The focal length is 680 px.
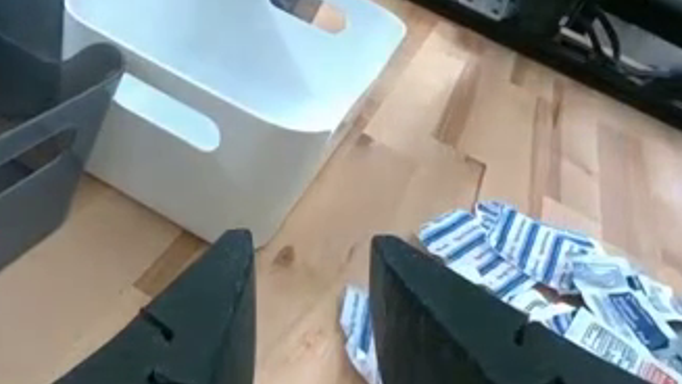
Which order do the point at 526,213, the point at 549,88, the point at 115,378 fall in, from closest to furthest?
the point at 115,378
the point at 526,213
the point at 549,88

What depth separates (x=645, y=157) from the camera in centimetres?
66.8

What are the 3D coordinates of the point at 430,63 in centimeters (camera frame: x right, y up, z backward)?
(8.3, 12.2, -65.0)

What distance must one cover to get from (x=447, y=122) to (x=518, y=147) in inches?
2.53

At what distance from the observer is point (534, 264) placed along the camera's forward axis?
16.51 inches

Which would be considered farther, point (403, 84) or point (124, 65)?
point (403, 84)

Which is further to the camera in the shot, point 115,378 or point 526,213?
point 526,213

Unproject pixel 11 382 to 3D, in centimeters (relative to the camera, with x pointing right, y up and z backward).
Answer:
(-11.8, -6.9, -23.4)

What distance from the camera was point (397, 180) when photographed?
452 mm

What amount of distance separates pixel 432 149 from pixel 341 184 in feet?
0.368

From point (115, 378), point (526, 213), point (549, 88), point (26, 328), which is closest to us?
point (115, 378)

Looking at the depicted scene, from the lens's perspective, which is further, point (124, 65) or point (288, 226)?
point (288, 226)

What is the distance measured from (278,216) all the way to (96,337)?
0.329ft

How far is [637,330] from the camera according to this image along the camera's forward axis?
0.402 metres

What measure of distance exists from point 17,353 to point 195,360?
21.2cm

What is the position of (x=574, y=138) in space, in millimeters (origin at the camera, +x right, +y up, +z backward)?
(208, 49, -636)

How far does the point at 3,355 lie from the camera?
240mm

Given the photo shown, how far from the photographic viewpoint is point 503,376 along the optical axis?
0.221ft

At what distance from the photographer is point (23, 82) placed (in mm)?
296

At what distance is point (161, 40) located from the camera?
403 millimetres

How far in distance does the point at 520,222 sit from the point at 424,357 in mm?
383

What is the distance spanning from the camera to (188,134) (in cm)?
29.1

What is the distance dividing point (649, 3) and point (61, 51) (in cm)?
112.2
